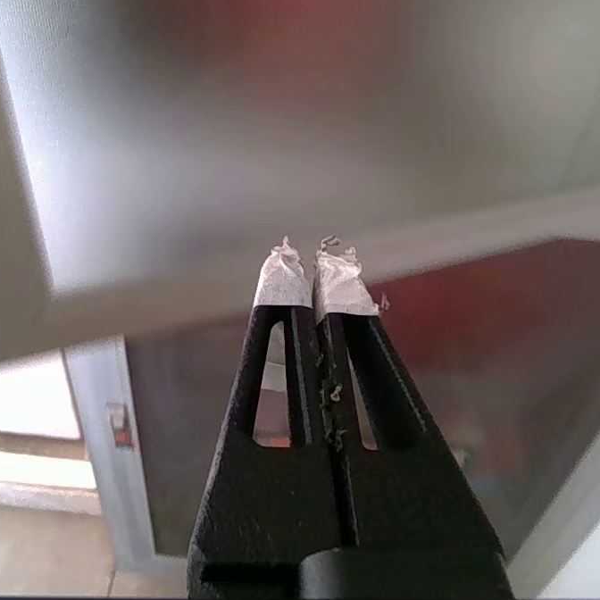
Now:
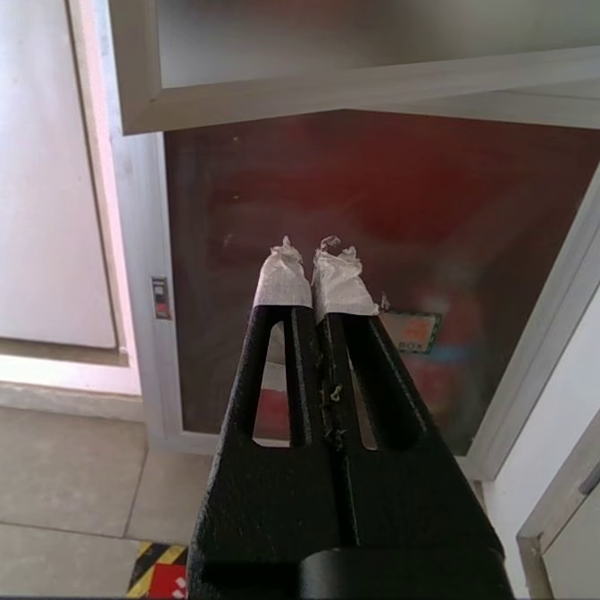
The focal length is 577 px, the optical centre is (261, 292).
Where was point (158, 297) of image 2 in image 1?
[117, 428]
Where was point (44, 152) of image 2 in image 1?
out of view
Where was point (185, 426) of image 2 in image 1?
[157, 549]
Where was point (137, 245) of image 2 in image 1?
[86, 370]
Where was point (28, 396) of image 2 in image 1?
out of view
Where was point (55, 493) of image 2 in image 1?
out of view
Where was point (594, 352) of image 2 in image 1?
out of view
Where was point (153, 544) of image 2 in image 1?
out of view
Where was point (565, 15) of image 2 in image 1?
out of view
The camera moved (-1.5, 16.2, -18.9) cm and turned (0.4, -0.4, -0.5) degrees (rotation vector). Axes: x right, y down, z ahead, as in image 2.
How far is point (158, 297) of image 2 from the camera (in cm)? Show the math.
Same point in image 1: (117, 428)
Lens distortion: small
Without the rotation = (117, 428) rotated by (-0.4, 0.4, 0.5) degrees = (120, 431)
Shift in y = 431 - 297 = 134 px
Pixels from centre = 431 - 292 = 139 px
Depth = (focal length × move down - pixels from centre × move ahead) / shift = (577 × 16.2 - 139 × (-18.9)) / 134 = (9347.4 - (-2627.1)) / 134 = 11974.5 / 134 = 89.4 cm
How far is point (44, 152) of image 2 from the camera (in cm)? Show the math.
Same point in image 1: out of view, so can't triangulate
Depth by eye ≈ 101.5 cm
